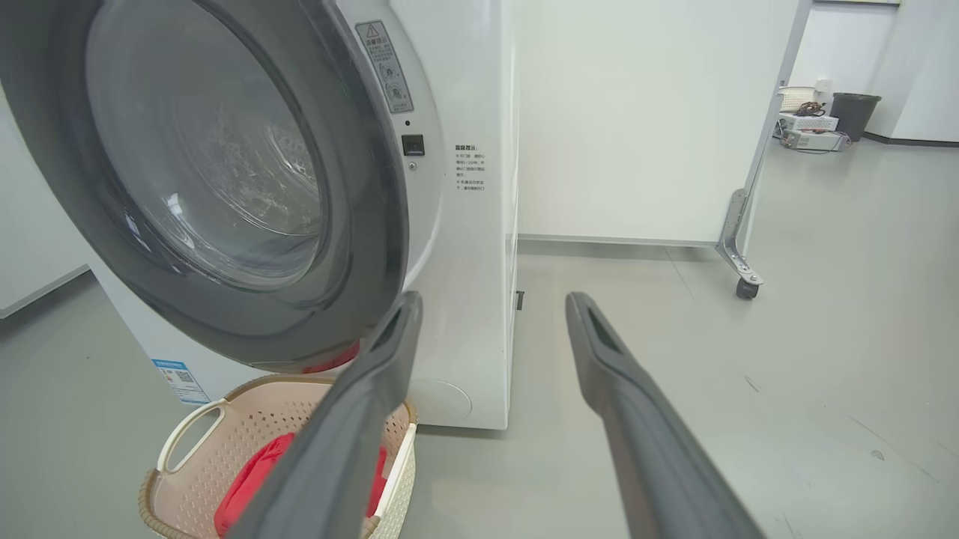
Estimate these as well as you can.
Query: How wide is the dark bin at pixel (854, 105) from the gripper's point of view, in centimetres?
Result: 26.2 centimetres
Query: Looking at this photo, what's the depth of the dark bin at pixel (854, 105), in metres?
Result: 2.369 metres
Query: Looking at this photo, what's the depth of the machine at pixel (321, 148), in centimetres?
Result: 30.5 centimetres
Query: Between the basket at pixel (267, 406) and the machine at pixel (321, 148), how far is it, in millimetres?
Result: 434 millimetres
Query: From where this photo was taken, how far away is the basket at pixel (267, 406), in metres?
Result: 0.560 metres
